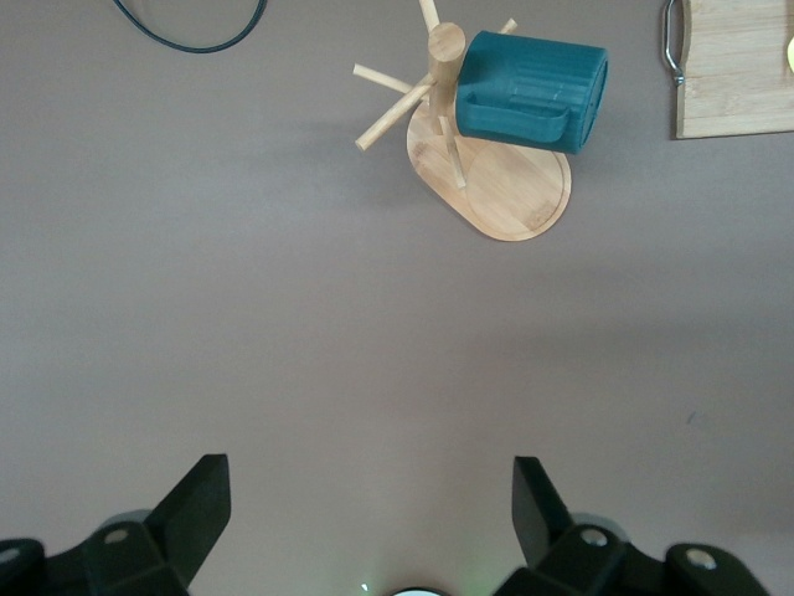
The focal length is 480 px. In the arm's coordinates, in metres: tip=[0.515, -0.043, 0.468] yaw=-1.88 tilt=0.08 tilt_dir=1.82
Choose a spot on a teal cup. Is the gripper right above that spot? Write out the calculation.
Teal cup: pixel (530, 92)
Going straight down, the gripper lands at: (418, 303)
Gap right in the image ≈ 0.092 m
Gap up in the image ≈ 0.186 m
Image right, in the arm's axes = (cos(yaw), sin(yaw)) = (cos(-1.88), sin(-1.88)) = (-0.304, -0.953)
Image up, in the arm's axes = (-sin(yaw), cos(yaw)) = (0.953, -0.304)
Move = gap right × image right + gap up × image up = 0.092 × (-0.304, -0.953) + 0.186 × (0.953, -0.304) = (0.149, -0.144) m
New position = tip + move = (0.515, -0.043) + (0.149, -0.144) = (0.664, -0.187) m
Length of the move = √(0.149² + (-0.144)²) = 0.207 m
Lined up (within 0.02 m)? 0.207 ≥ 0.02, so no
